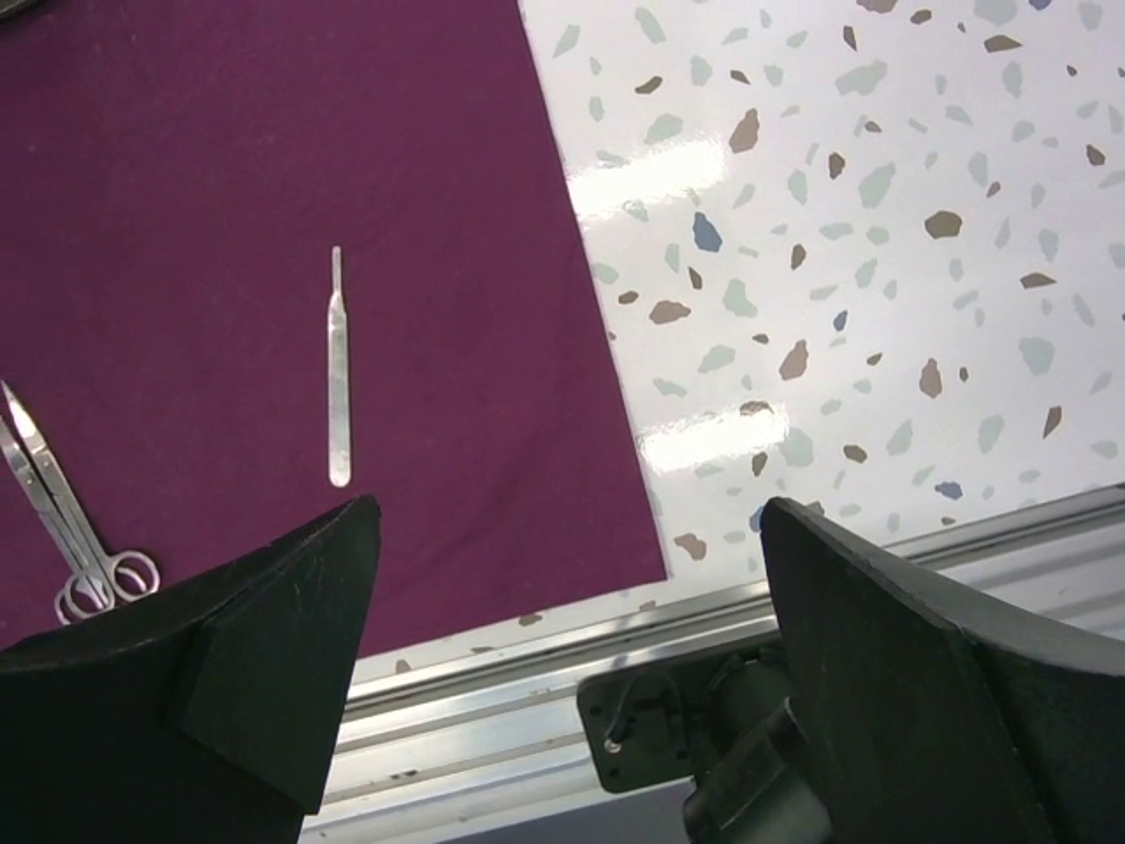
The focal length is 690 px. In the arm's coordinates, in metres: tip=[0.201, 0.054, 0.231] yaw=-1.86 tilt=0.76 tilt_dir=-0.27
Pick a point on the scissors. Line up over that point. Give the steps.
Scissors: at (102, 579)
Spot straight below the gripper: (580, 418)
Error right in the picture ≈ -0.265 m
Error up in the picture ≈ -0.090 m
Picture right, in the arm's axes = (cos(yaw), sin(yaw)) = (cos(-1.86), sin(-1.86)) = (-0.285, -0.958)
Picture up, in the arm's axes = (-sin(yaw), cos(yaw)) = (0.958, -0.285)
Move = error right × picture right + error up × picture up = -0.265 × (-0.285, -0.958) + (-0.090) × (0.958, -0.285) = (-0.011, 0.280) m
Target = tip + move = (0.201, 0.054) + (-0.011, 0.280) = (0.190, 0.334) m
Length of the move = √((-0.011)² + 0.280²) = 0.280 m
Already lined up (within 0.02 m)? 0.280 ≥ 0.02, so no
